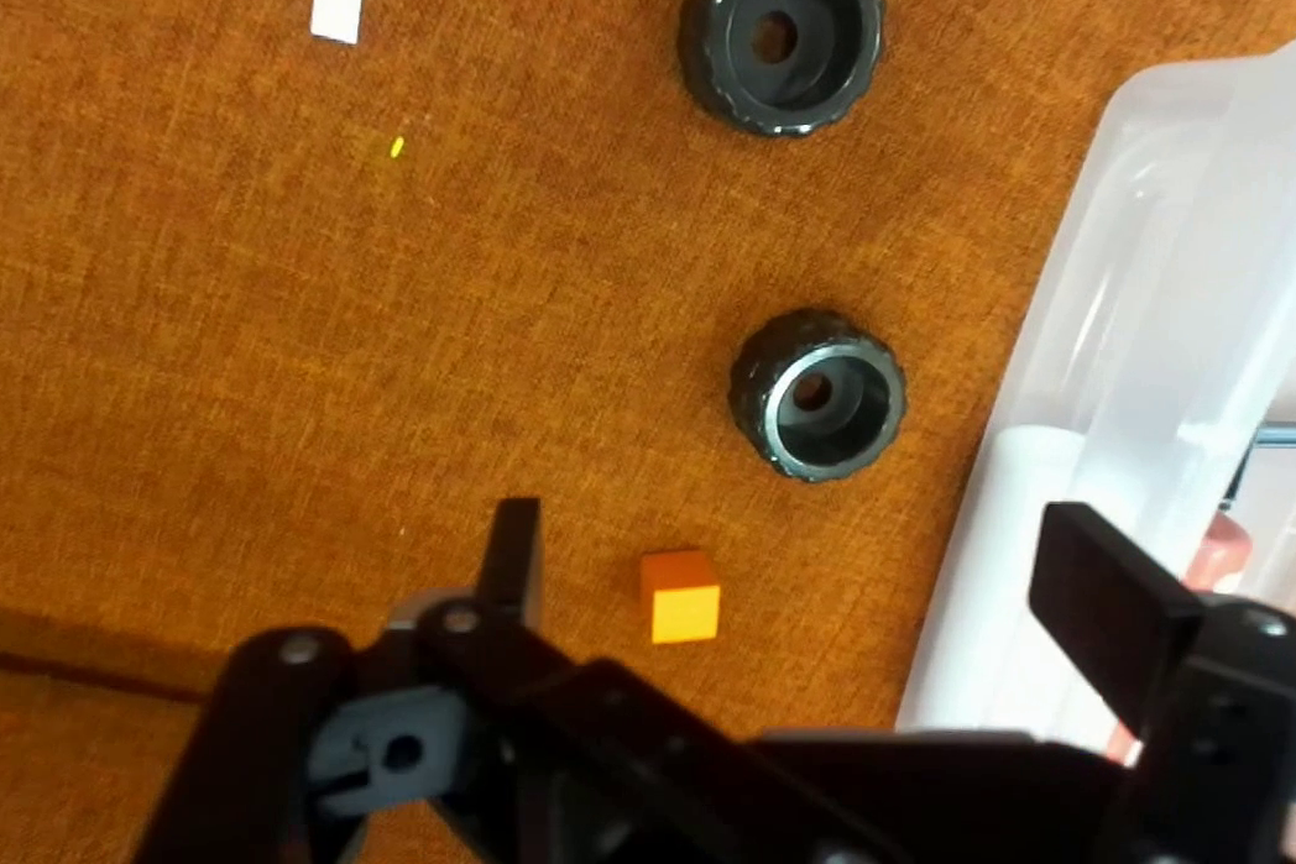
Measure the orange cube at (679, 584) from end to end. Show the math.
True size ≈ 3.5 cm
Endpoints: (676, 551), (685, 640)
Apparent size = √((685 - 676)² + (640 - 551)²) = 89 px
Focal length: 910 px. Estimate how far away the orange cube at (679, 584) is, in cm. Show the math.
Depth = focal length × true size / apparent size = 910 × 3.5 / 89 = 35.8 cm
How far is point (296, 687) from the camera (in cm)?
10.0
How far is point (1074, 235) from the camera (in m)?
0.326
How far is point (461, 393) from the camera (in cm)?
32.9
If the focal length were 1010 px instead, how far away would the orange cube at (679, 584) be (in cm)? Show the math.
Depth = focal length × true size / apparent size = 1010 × 3.5 / 89 = 39.7 cm
